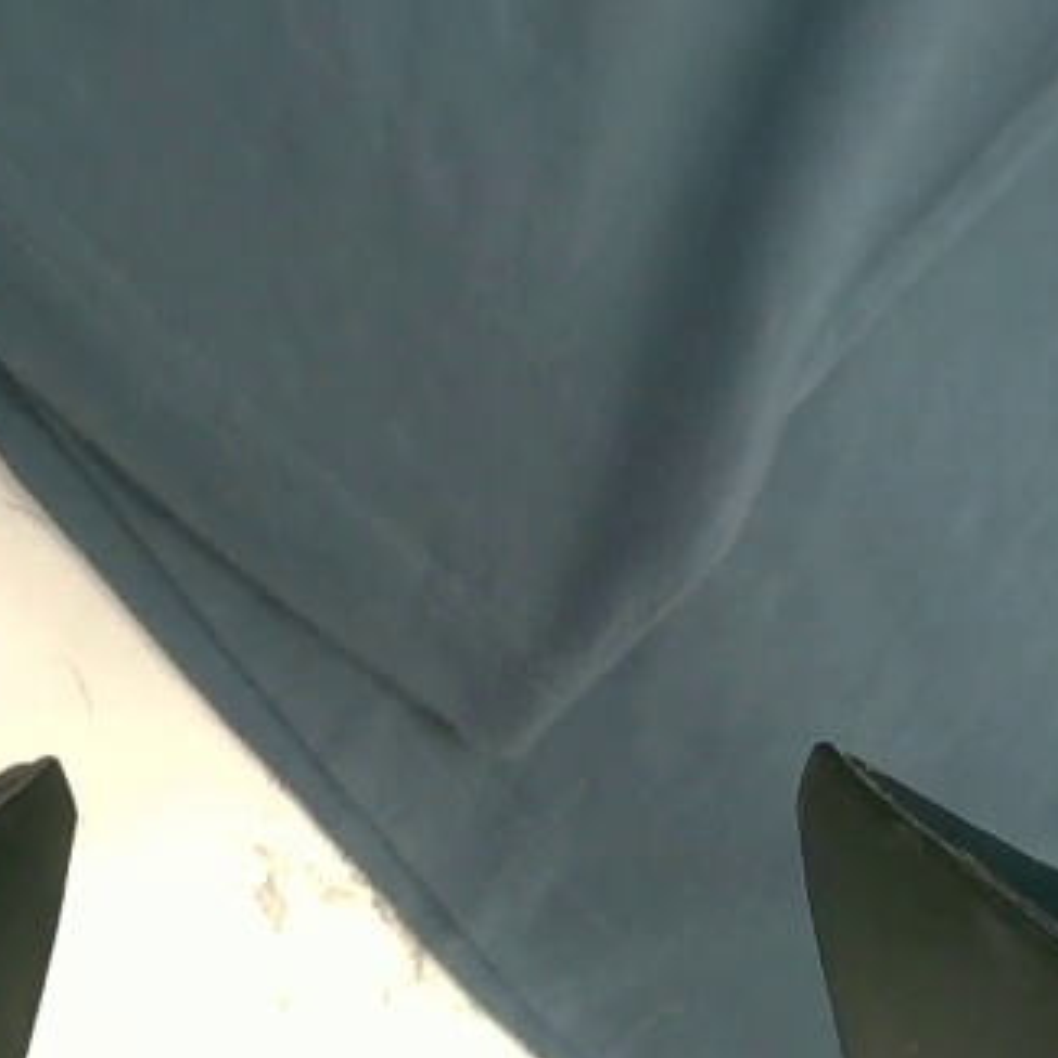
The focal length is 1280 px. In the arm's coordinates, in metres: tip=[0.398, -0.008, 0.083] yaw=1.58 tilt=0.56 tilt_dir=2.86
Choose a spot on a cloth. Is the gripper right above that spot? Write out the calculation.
Cloth: at (629, 320)
Where the gripper would land: (354, 596)
Gap right in the image ≈ 0.046 m
Gap up in the image ≈ 0.045 m
Image right, in the arm's axes = (cos(yaw), sin(yaw)) = (cos(1.58), sin(1.58)) = (-0.009, 1.000)
Image up, in the arm's axes = (-sin(yaw), cos(yaw)) = (-1.000, -0.009)
Move = gap right × image right + gap up × image up = 0.046 × (-0.009, 1.000) + 0.045 × (-1.000, -0.009) = (-0.045, 0.046) m
New position = tip + move = (0.398, -0.008) + (-0.045, 0.046) = (0.353, 0.038) m
Length of the move = √((-0.045)² + 0.046²) = 0.064 m
Lined up (within 0.02 m)? 0.064 ≥ 0.02, so no
